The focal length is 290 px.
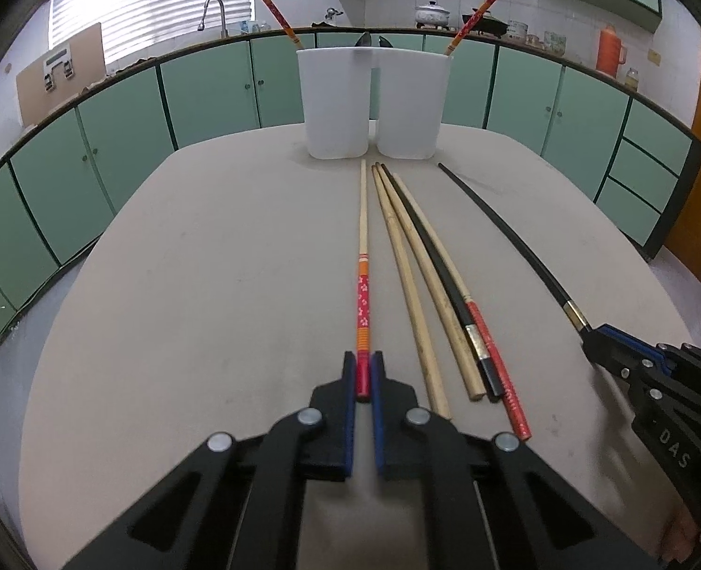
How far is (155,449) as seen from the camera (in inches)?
3.84

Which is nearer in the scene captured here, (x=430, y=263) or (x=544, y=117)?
(x=430, y=263)

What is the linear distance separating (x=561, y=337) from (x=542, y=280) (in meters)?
0.05

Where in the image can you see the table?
(196, 275)

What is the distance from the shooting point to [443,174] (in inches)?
10.44

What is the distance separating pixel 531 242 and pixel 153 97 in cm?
156.1

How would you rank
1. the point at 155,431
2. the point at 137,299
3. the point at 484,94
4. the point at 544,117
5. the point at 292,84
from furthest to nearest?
the point at 292,84 > the point at 484,94 > the point at 544,117 > the point at 137,299 > the point at 155,431

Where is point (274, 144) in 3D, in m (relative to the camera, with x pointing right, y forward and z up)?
(-0.099, 0.333, 0.181)

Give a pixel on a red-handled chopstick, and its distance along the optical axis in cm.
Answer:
[497, 355], 12.6 cm

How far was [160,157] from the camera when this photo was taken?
113.0 centimetres

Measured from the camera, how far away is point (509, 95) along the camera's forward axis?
1105 millimetres

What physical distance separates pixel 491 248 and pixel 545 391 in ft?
0.35

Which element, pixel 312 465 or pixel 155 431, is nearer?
pixel 312 465

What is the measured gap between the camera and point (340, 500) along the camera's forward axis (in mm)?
89

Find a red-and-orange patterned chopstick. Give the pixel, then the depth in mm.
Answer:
(363,275), 166 mm

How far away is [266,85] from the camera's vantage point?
50.11 inches

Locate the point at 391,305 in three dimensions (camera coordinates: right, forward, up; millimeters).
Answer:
(22, 154, -11)

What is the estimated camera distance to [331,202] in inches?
8.95

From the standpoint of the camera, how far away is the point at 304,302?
0.16m

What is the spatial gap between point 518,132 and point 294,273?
161.6 cm

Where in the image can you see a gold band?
[476,341]
